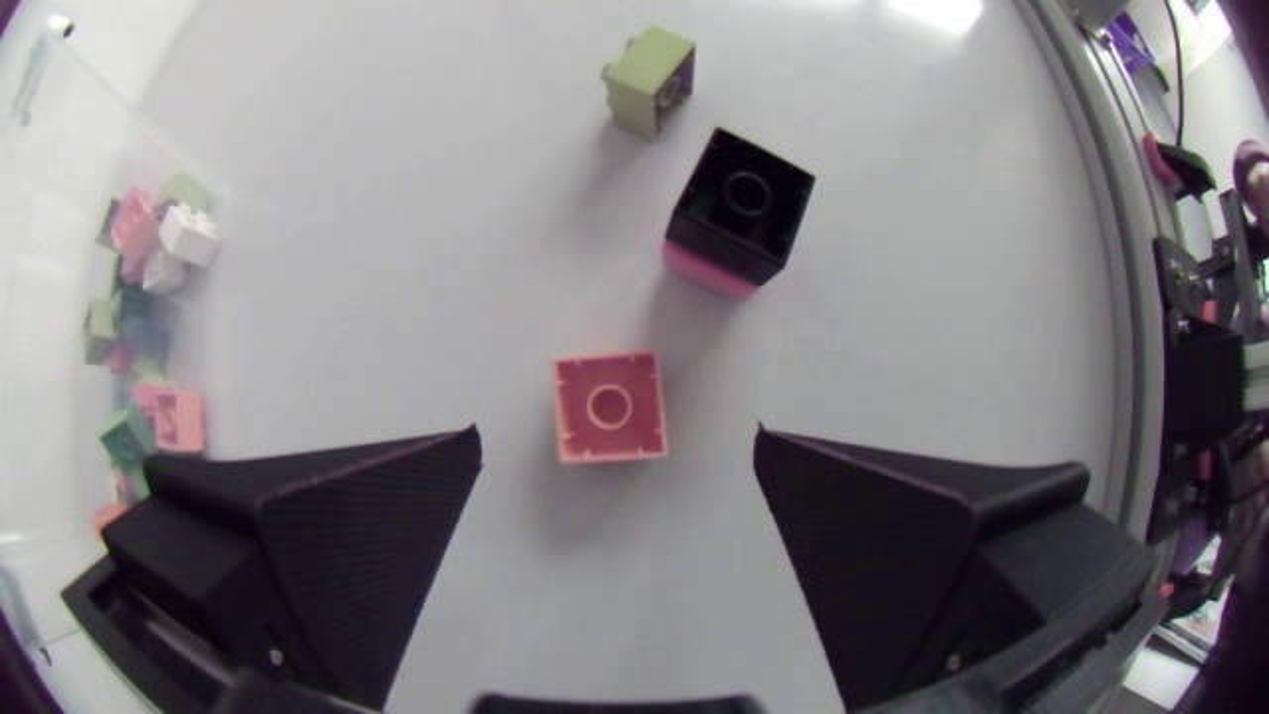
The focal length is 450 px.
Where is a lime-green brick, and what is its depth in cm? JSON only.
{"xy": [651, 80], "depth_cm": 13.5}
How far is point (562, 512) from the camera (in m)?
0.147
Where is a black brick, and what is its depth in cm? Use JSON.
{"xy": [738, 207], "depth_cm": 11.1}
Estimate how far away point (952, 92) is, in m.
0.156
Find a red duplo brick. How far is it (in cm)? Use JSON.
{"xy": [611, 409], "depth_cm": 13.2}
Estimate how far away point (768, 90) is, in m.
0.164
